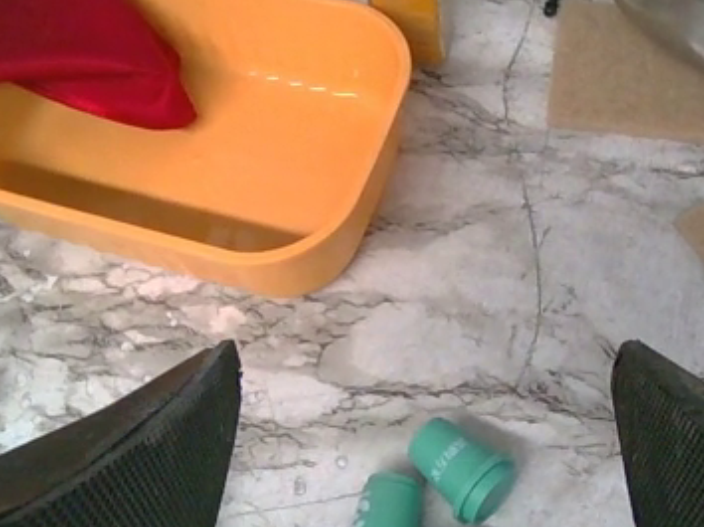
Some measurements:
if the hand moves 380mm straight ahead, does it still fall short of the marble
A. No B. Yes
=> A.
Say whether the marble is left of the gripper.
A. Yes B. No
=> B.
